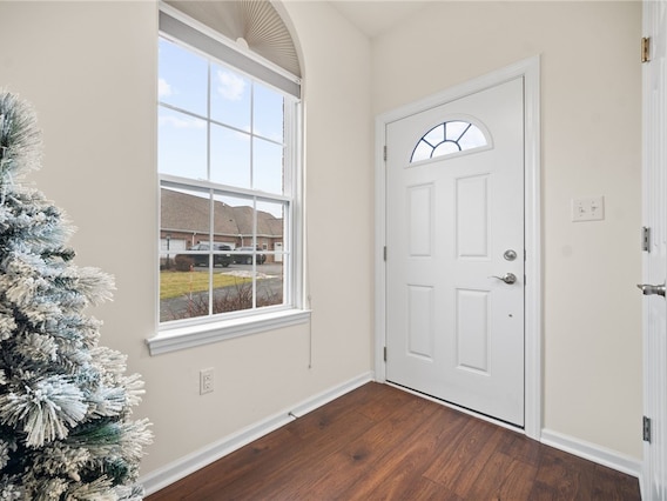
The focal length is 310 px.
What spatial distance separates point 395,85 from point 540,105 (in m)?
1.03

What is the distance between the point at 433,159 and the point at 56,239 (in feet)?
7.03

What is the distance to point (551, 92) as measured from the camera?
179 cm

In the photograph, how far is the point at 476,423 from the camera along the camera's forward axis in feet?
6.43

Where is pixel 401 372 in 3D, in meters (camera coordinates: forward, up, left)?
(2.43, -0.93, -0.51)

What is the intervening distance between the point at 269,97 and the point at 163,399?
1765 mm

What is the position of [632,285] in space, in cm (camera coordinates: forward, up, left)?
(158, -17, -142)

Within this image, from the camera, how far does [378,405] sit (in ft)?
7.08

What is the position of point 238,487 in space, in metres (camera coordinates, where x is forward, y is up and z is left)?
(1.38, -1.05, 0.42)

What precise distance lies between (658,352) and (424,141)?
1.71m

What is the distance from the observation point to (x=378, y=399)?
2238 mm

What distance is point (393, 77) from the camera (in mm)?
2452

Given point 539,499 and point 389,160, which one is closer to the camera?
point 539,499

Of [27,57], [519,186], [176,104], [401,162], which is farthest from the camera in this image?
[401,162]

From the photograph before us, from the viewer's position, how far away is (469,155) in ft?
6.85

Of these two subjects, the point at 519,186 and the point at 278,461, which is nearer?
the point at 278,461

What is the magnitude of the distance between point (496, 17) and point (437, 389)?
244cm

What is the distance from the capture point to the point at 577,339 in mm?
1714

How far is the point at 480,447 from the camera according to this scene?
68.0 inches

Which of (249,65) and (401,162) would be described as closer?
(249,65)

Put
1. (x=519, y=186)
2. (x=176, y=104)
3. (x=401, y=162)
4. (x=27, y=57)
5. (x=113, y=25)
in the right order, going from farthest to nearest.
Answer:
(x=401, y=162), (x=519, y=186), (x=176, y=104), (x=113, y=25), (x=27, y=57)

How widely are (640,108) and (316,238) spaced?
5.75 ft

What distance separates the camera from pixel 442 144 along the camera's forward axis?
223cm
